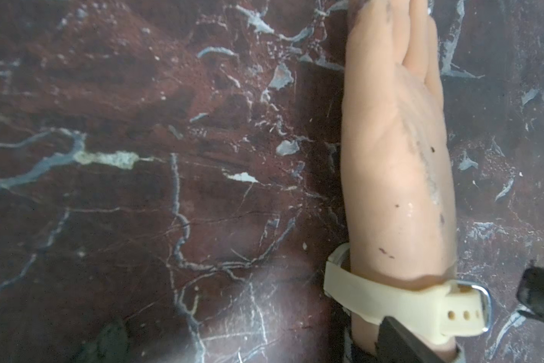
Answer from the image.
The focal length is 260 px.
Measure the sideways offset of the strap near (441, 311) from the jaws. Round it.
3 in right

